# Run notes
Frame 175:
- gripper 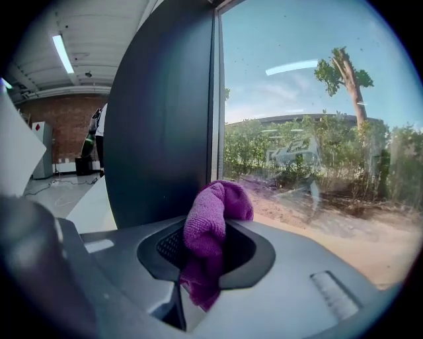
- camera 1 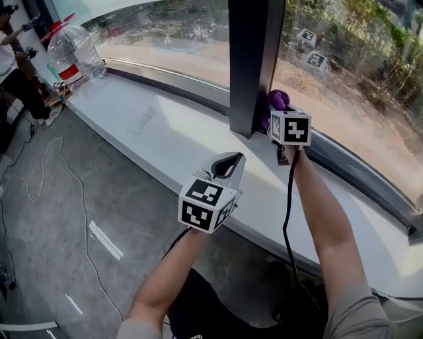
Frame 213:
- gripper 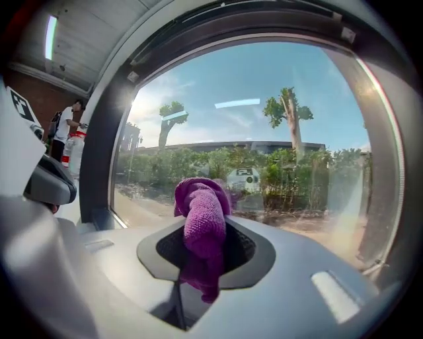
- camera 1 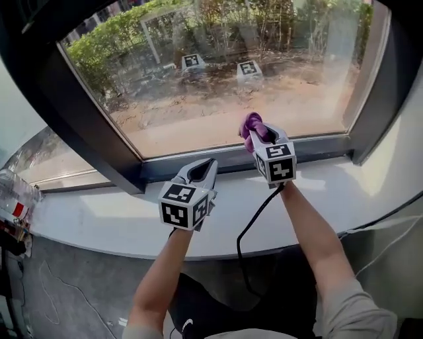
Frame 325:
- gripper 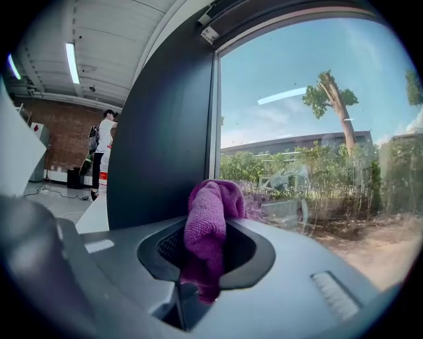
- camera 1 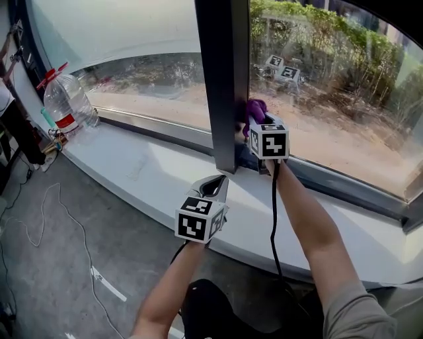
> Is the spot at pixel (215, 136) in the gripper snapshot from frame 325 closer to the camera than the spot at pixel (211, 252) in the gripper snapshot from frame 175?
No
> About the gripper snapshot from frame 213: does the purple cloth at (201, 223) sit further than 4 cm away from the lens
Yes
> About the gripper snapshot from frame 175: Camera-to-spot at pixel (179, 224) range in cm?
7.4 cm
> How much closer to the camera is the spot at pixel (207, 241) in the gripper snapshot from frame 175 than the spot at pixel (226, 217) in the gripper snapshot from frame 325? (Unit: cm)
2.6 cm
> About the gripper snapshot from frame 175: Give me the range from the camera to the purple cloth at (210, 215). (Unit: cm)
7.5 cm
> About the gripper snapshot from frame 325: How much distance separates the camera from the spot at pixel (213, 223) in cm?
7.0 cm
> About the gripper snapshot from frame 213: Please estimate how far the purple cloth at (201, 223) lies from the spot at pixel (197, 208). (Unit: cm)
1.5 cm
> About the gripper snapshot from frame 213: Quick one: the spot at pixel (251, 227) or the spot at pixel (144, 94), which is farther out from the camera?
The spot at pixel (144, 94)
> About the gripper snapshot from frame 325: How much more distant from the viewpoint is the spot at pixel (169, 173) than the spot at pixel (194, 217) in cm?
3.6 cm
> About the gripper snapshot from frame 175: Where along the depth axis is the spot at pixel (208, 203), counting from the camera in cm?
8.5 cm
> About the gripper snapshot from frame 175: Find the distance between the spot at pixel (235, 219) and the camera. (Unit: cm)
8.9 cm
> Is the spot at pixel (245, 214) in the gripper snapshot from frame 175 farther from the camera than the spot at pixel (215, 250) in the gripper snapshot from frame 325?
Yes
